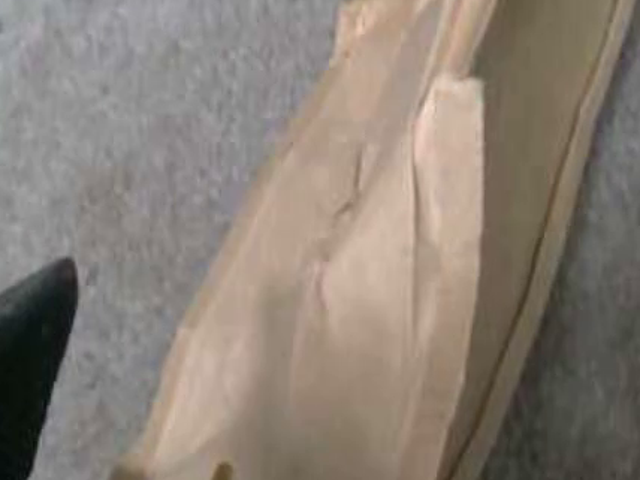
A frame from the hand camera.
Q1. Report the point-to-point distance between the brown paper scrap at (376,365) and pixel (242,77). In centimeters, please.
A1. 9.9

Q2. Report the point-to-point distance between pixel (5,88) and pixel (115,328). In centimeters, please.
A2. 7.3

Q3. Report the point-to-point distance between pixel (90,207) and pixel (398,419). In centimeters, please.
A3. 11.5

Q4. Report the point-to-point distance between pixel (426,114) and pixel (30,141). In centimeters, please.
A4. 13.6

Q5. Could you estimate how far the brown paper scrap at (376,365) is from the camera (centimeters)?
A5. 12.5

Q6. Tell me which of pixel (30,141) and pixel (426,114) sits nearer to the lens.
A6. pixel (426,114)

